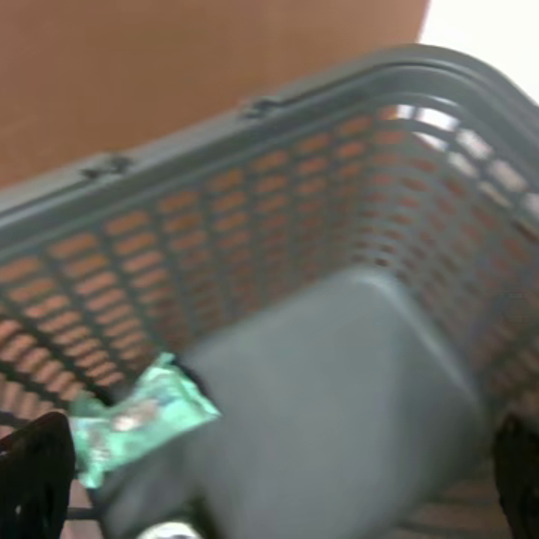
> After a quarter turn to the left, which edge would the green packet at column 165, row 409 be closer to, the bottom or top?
Bottom.
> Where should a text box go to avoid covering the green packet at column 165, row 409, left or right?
Right.
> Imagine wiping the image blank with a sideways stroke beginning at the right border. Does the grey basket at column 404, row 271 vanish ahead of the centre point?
Yes.
